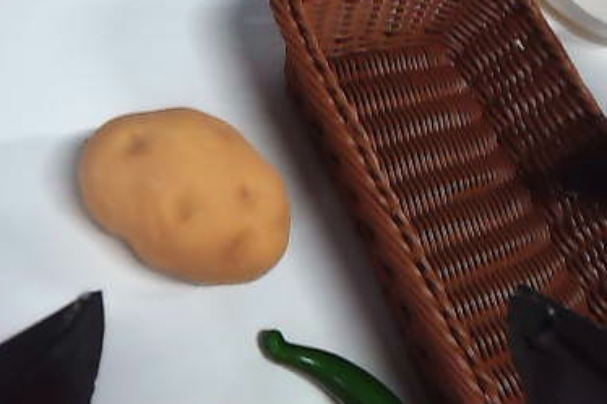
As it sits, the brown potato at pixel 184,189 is 5.6 centimetres tall.
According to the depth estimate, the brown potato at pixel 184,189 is 29.2 centimetres from the camera.
